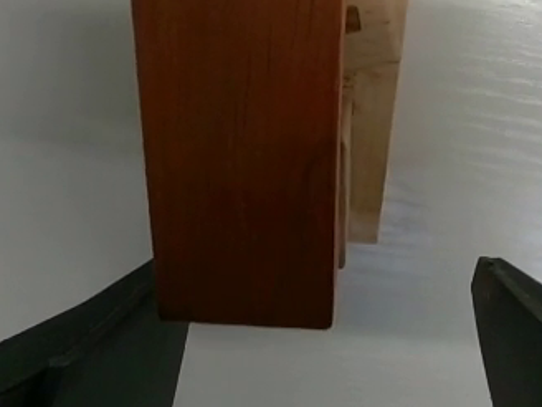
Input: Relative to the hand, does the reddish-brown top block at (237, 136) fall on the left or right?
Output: left
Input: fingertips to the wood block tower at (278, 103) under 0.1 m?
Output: Yep.
